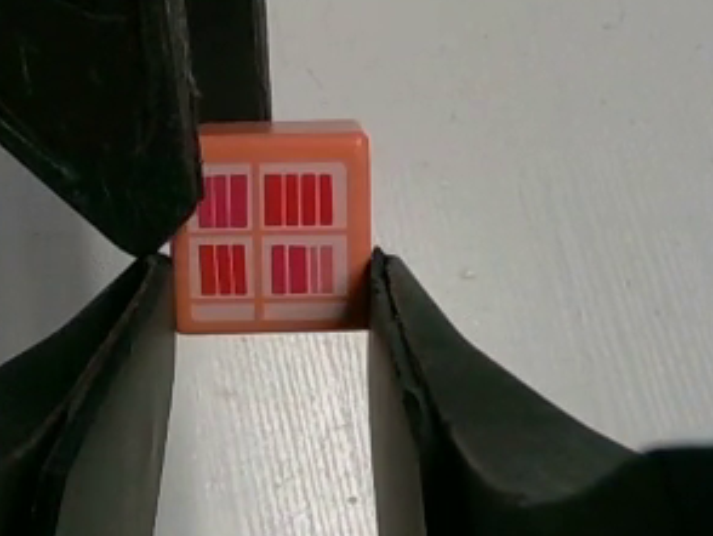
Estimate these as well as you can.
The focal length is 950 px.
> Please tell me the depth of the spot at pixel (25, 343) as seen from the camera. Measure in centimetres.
approx. 31.8cm
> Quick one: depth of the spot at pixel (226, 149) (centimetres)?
approx. 13.7cm
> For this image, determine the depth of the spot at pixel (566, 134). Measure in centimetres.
approx. 37.6cm
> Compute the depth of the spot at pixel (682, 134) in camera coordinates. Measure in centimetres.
approx. 38.6cm
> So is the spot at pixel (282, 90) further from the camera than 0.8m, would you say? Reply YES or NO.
NO
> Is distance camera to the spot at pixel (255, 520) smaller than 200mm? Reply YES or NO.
NO
